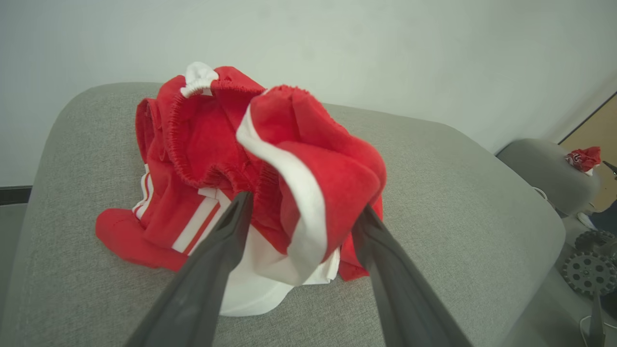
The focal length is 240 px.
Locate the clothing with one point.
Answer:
[308, 169]

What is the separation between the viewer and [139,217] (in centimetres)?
15.5

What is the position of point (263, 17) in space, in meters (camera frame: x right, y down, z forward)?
(-0.078, -0.303, 0.403)

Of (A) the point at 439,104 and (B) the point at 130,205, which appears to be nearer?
(B) the point at 130,205

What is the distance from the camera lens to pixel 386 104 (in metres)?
0.636

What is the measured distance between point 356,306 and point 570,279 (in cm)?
136.6

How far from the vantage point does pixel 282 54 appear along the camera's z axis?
461mm

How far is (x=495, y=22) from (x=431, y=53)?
17.4 centimetres

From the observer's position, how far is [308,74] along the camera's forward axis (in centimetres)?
51.1

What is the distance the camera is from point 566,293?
3.243ft

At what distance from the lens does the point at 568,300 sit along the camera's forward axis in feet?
3.148

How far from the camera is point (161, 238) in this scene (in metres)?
0.140

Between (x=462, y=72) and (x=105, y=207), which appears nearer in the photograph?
(x=105, y=207)

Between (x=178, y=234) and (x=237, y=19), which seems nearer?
(x=178, y=234)

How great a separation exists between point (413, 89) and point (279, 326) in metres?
0.680

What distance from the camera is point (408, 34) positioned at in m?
0.508

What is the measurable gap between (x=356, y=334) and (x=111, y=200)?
0.208m

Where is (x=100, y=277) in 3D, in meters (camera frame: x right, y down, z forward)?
(-0.131, 0.054, 0.144)
